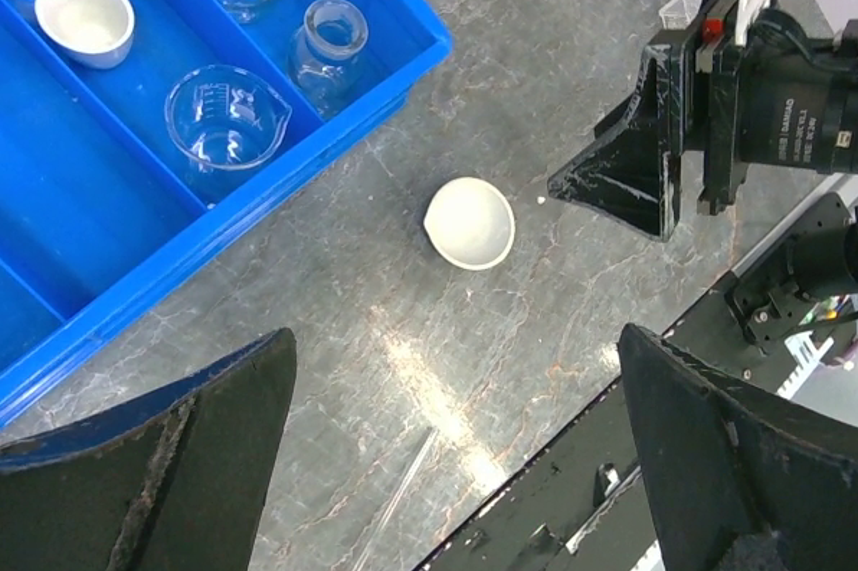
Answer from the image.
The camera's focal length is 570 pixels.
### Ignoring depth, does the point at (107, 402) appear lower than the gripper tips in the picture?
Yes.

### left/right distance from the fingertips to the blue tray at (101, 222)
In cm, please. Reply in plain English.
The sideways correction needed to align the end effector with the blue tray at (101, 222) is 20.5cm to the left.

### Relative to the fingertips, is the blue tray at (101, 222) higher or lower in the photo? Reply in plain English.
In the photo, the blue tray at (101, 222) appears higher than the fingertips.

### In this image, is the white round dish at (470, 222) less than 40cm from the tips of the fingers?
Yes

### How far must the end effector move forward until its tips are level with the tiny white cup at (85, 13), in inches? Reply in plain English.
In the gripper's forward direction, the gap from the tips to the tiny white cup at (85, 13) measures 9.1in.

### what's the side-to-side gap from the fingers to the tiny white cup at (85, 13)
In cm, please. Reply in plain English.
The left/right displacement of the tiny white cup at (85, 13) relative to the tool tip is 21.0cm to the left.

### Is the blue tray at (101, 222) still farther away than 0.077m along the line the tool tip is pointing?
Yes

